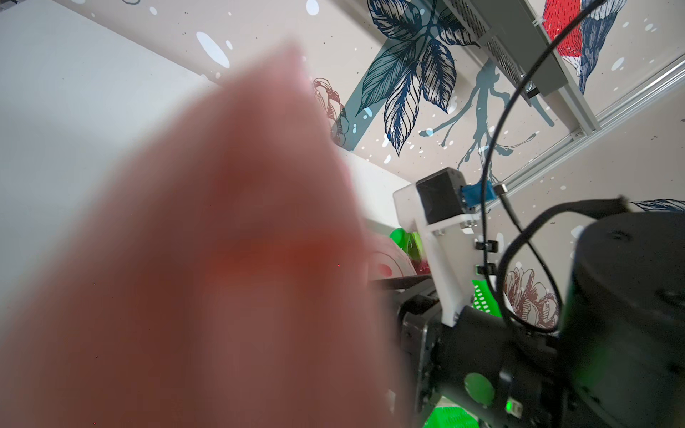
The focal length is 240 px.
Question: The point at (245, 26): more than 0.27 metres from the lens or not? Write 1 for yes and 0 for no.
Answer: 1

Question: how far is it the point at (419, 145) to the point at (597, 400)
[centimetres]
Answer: 67.1 centimetres.

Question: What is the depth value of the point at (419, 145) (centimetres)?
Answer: 70.1 centimetres.

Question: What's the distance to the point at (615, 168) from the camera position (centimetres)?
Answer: 64.2 centimetres.

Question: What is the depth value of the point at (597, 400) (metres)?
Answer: 0.089 metres.

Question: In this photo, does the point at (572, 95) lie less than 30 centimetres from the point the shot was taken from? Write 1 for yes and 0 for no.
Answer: 0

